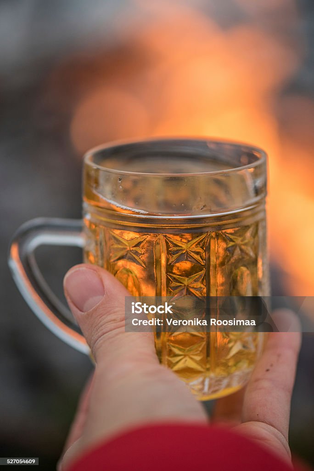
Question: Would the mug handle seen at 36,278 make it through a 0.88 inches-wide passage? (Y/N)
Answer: N

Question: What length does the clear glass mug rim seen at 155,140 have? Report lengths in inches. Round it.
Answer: Somewhere around 3 inches.

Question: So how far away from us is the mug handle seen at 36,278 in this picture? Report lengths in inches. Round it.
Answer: Roughly 12 inches.

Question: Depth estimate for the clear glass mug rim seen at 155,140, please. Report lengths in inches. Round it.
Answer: Somewhere near 13 inches.

